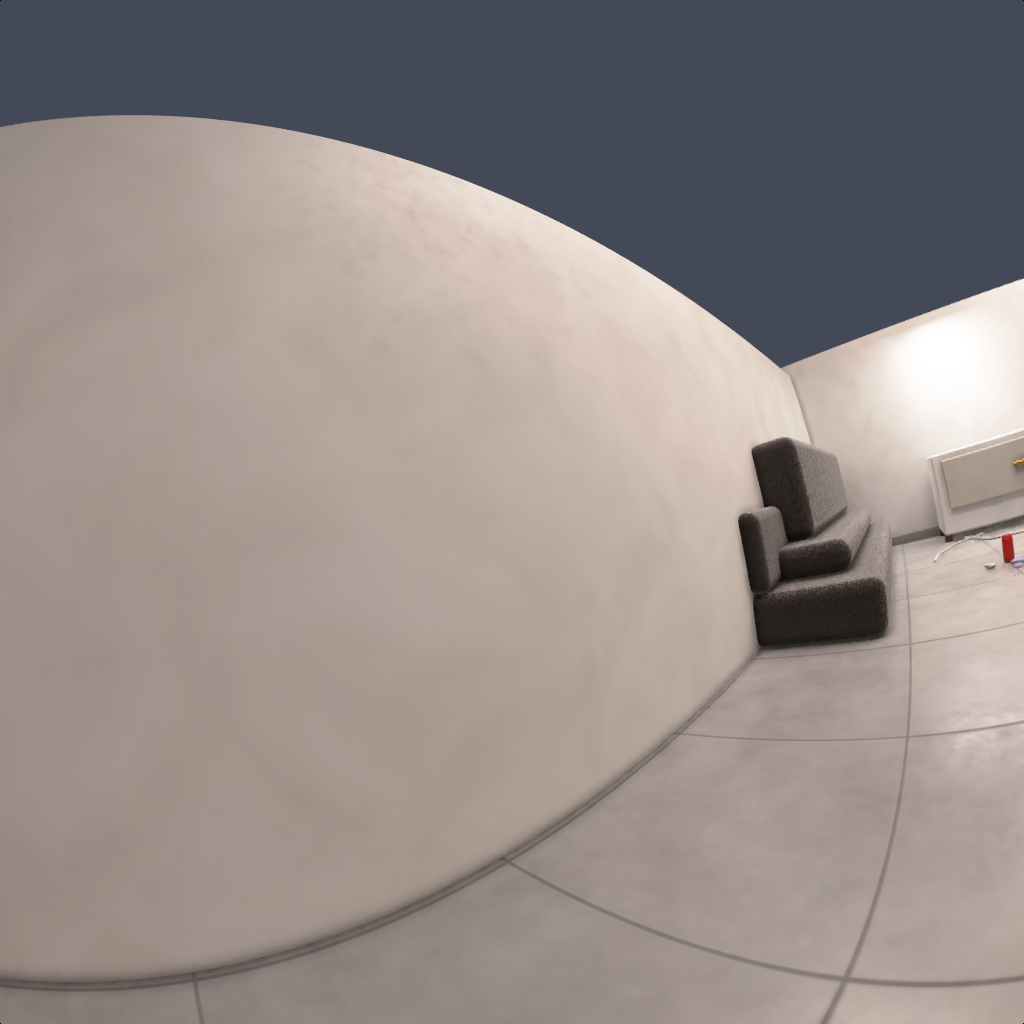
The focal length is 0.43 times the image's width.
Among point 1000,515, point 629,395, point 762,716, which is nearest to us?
point 762,716

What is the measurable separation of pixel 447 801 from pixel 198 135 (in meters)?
1.403

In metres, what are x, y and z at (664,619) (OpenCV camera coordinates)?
(0.402, 0.283, 1.079)

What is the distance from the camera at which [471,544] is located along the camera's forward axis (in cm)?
75.4

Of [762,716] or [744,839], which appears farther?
[762,716]

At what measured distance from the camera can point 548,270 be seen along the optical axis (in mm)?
1102

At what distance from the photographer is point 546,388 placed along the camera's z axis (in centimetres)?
97.1

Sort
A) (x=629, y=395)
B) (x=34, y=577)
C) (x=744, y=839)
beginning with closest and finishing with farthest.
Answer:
(x=34, y=577)
(x=744, y=839)
(x=629, y=395)

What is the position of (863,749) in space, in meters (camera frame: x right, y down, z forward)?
(0.728, 0.492, 0.599)

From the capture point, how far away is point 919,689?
685 mm

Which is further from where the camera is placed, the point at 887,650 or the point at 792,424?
the point at 792,424

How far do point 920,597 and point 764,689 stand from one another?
1015mm

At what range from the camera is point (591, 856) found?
0.592 metres

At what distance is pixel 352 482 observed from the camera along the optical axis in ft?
2.095

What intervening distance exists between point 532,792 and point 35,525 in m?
0.921

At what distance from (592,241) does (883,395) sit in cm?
295.0

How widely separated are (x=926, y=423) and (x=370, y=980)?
4155 millimetres

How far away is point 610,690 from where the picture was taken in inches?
35.32

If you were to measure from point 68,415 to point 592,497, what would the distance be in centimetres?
101.3

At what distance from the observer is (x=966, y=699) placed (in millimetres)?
529

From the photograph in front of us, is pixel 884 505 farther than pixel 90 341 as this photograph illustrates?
Yes

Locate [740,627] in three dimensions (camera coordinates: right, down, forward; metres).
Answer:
(0.825, 0.417, 1.390)

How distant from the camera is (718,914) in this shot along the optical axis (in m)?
0.367
